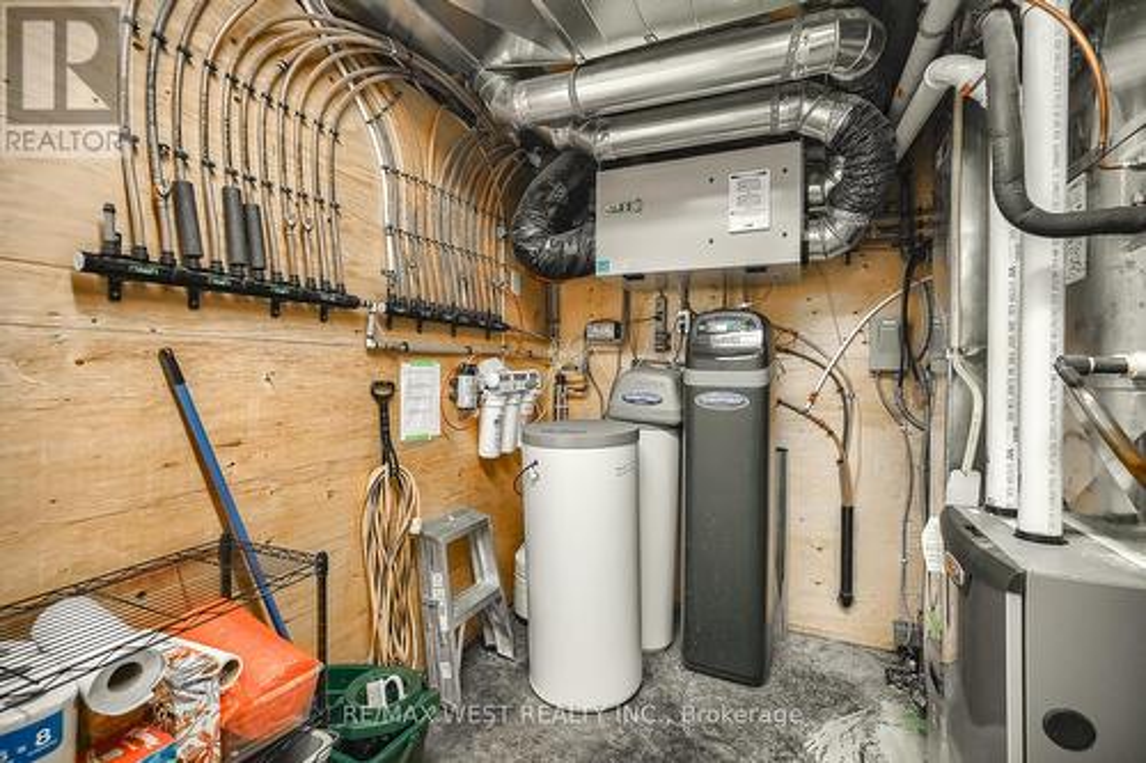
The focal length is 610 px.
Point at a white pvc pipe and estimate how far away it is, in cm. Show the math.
Position in the image: (1002, 363)
Edges: (993, 193), (1002, 512)
Span in the image = sqrt((1002 - 993)^2 + (512 - 193)^2) = 319 px
Real span ≈ 58.0 cm
Distance from the camera = focal length * real span / span in the image = 610 * 58.0 / 319 = 110.9 cm
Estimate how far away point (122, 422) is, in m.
1.166
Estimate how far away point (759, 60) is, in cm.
147.6
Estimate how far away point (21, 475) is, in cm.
105.3
